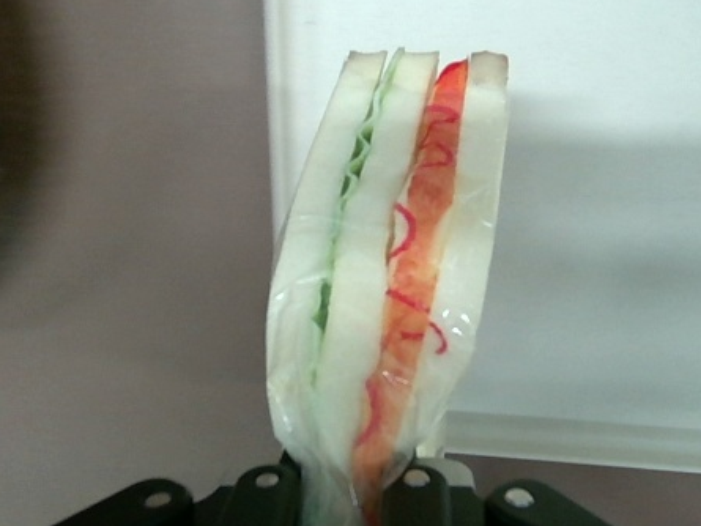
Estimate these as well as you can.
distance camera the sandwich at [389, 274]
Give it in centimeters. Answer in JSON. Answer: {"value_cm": 12.9}
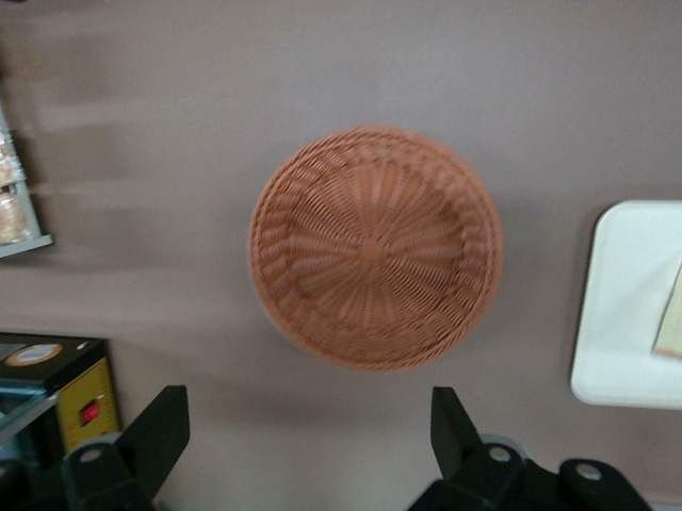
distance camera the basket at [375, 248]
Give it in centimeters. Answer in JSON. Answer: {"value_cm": 51.8}
